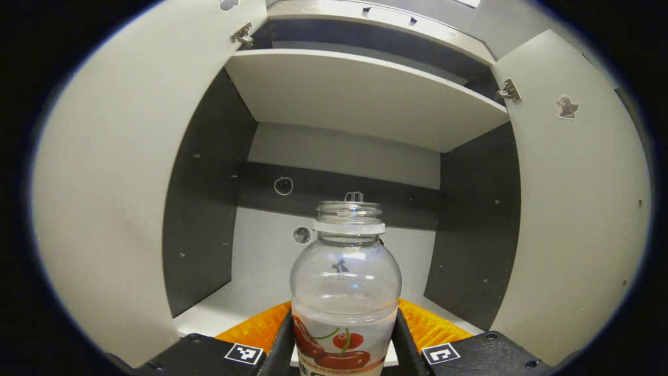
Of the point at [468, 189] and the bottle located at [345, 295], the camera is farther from the point at [468, 189].
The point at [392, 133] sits 45 cm from the camera.
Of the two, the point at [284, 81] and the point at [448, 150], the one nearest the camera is the point at [284, 81].
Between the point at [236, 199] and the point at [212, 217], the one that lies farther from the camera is the point at [236, 199].
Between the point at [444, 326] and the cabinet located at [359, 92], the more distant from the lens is the cabinet located at [359, 92].
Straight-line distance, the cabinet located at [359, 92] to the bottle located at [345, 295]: 33 cm.
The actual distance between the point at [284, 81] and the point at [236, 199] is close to 28 cm.
